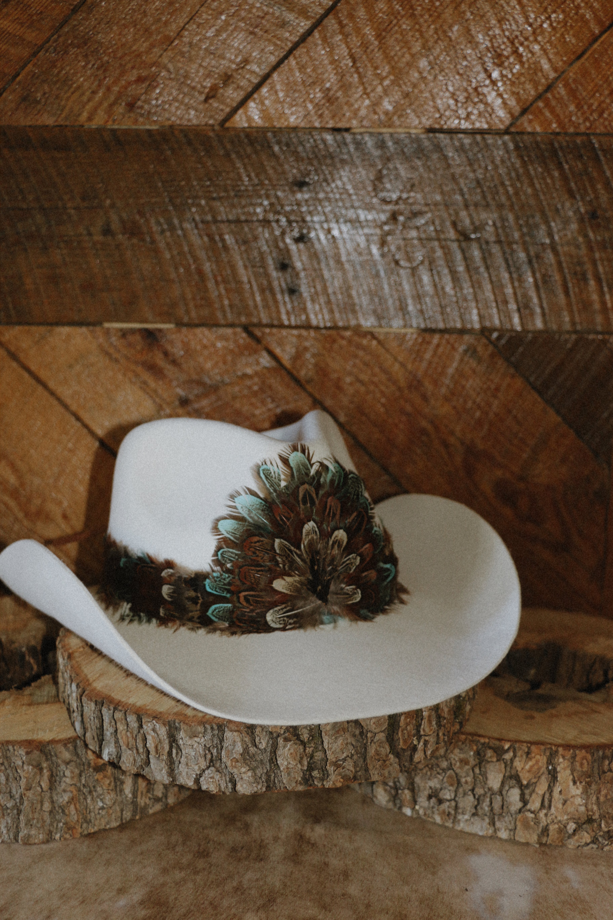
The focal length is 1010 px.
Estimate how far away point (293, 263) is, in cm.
92.2
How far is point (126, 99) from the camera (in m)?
0.891
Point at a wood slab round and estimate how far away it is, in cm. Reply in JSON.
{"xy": [230, 743], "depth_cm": 68.7}
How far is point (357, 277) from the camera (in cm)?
92.2
